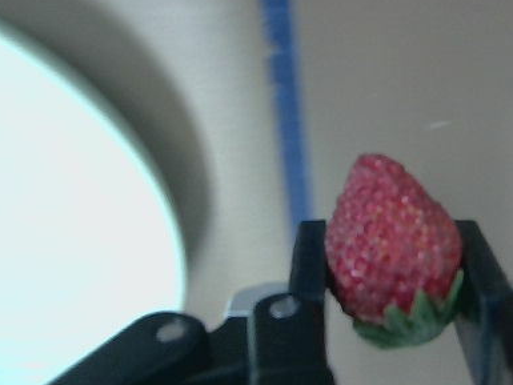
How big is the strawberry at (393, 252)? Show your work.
Physical span ≈ 3.9 cm
Edge pixels: (386, 156), (400, 346)
Span in pixels = √((400 - 386)² + (346 - 156)²) = 191 px
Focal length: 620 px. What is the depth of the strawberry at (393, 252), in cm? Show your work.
Depth = focal length · physical span / span in pixels = 620 · 3.9 / 191 = 12.7 cm
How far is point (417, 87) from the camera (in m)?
0.200
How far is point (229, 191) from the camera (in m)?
0.226
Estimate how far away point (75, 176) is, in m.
0.217
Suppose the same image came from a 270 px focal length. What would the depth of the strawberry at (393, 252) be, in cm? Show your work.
Depth = focal length · physical span / span in pixels = 270 · 3.9 / 191 = 5.5 cm
